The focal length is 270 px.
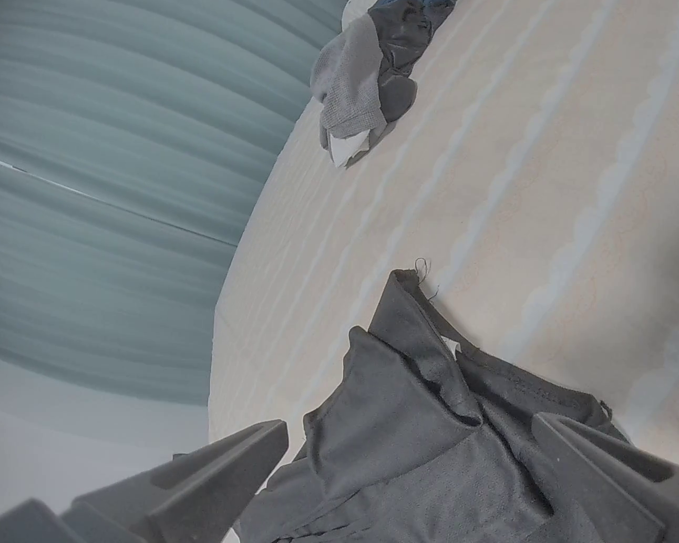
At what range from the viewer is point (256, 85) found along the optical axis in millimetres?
1272

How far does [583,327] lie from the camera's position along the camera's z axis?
101mm

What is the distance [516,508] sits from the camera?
86 mm

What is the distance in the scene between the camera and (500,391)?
126 millimetres

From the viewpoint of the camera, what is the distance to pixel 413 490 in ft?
0.47

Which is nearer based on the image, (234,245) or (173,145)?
(173,145)

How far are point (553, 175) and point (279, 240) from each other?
0.59 meters

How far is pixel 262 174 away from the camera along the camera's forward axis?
152.4cm

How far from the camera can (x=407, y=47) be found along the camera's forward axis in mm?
351

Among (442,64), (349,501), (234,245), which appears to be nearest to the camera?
(349,501)

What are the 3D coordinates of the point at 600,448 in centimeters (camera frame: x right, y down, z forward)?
(6.8, 4.8, 4.2)

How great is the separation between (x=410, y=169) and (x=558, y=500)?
0.30 metres

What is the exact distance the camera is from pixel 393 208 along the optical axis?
0.28 m

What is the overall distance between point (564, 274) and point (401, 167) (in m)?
0.22

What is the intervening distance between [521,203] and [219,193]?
162.2cm

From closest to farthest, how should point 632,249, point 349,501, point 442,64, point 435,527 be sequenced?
point 632,249 → point 435,527 → point 349,501 → point 442,64

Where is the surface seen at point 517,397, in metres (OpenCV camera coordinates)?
(0.094, 0.069, 0.117)

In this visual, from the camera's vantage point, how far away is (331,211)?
426 millimetres

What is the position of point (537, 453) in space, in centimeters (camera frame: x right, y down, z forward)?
(9.2, 8.9, 9.2)

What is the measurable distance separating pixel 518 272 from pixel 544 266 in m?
0.02

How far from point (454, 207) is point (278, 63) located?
1514 mm

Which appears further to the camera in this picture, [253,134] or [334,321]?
[253,134]

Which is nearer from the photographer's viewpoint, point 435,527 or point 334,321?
point 435,527
